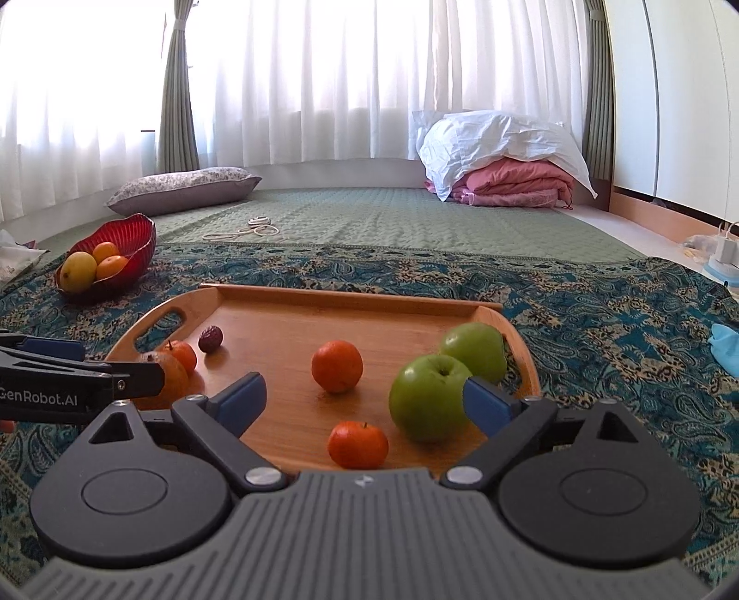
What distance separates the spot at [403, 95] from the camera in feet? Roughly is fine. 5 feet
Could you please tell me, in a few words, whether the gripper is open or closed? It is open.
Find the distance between the spot at [321, 41] and the camera. (in feet) Roughly is fine. 4 feet
Find the distance between the spot at [192, 202] and the camera. (in feet) Roughly is fine. 4 feet
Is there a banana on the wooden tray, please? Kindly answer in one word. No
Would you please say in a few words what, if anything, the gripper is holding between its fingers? Nothing at all.
